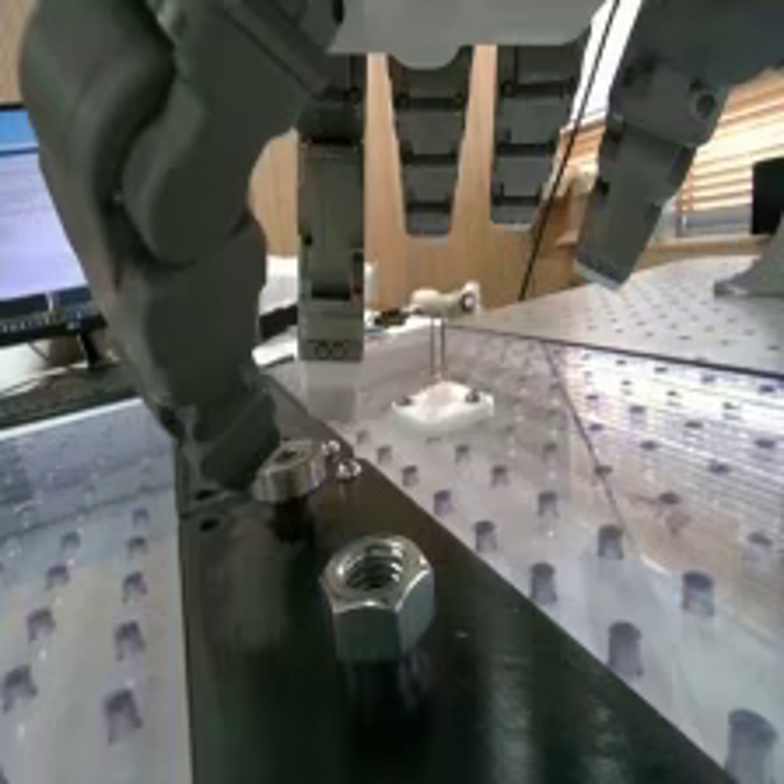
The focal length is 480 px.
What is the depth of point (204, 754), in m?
0.082
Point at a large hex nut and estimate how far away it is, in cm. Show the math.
Pixel: (397, 607)
Edge pixels: (331, 603), (433, 593)
Span in pixels = sqrt((433 - 331)^2 + (603 - 593)^2) = 102 px
Physical span: about 1.8 cm
Distance from the camera = focal length * physical span / span in pixels = 480 * 1.8 / 102 = 8.5 cm
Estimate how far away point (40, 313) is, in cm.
87.3
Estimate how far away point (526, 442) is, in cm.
19.5
